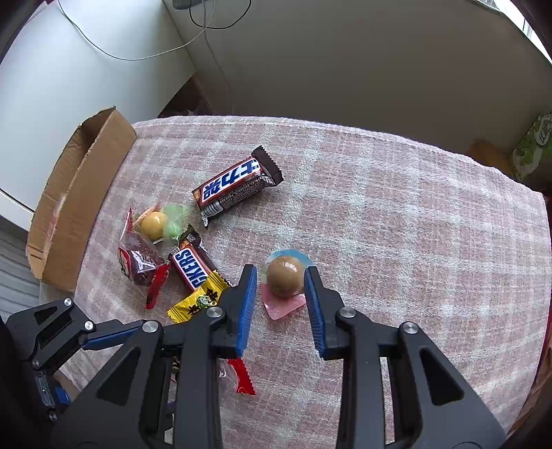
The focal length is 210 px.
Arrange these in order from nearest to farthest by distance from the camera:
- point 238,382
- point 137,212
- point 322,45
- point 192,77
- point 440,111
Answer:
1. point 238,382
2. point 137,212
3. point 322,45
4. point 440,111
5. point 192,77

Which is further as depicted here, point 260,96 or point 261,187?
point 260,96

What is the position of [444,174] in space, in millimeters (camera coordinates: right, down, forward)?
(159, -41, 153)

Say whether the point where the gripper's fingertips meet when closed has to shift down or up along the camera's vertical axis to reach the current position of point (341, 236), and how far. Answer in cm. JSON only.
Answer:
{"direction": "up", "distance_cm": 2.3}

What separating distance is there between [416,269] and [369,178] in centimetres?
8.3

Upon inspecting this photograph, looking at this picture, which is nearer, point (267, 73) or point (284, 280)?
point (284, 280)

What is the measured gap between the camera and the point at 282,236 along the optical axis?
16.0 centimetres

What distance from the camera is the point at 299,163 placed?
0.599ft

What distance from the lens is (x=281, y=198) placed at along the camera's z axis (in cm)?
17.2

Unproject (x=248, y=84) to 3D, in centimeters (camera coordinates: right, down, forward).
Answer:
(-8.8, -41.0, 55.6)

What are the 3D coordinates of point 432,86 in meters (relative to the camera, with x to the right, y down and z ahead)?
(0.404, -0.343, 0.360)

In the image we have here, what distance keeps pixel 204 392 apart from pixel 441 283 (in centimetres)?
16.7

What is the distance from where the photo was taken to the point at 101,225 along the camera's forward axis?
20.5 cm

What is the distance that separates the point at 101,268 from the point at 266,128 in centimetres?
24.7

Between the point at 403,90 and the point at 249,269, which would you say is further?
the point at 403,90

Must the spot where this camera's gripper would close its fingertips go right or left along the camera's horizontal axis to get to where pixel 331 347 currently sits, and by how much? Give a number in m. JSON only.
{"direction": "right", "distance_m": 0.018}

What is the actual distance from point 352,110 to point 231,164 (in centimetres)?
51.6

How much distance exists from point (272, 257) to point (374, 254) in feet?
0.248

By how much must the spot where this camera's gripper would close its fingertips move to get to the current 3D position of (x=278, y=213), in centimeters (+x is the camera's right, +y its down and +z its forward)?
(0.0, -4.0, 3.9)

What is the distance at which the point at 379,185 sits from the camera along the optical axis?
161 millimetres

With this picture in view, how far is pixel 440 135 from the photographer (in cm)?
48.8

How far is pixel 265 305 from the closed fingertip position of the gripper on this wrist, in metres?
0.028

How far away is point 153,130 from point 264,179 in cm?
21.1

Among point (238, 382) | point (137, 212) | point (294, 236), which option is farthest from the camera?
point (137, 212)

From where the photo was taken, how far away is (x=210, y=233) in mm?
172

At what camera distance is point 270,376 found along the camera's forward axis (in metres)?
0.121

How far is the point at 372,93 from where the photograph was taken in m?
0.469
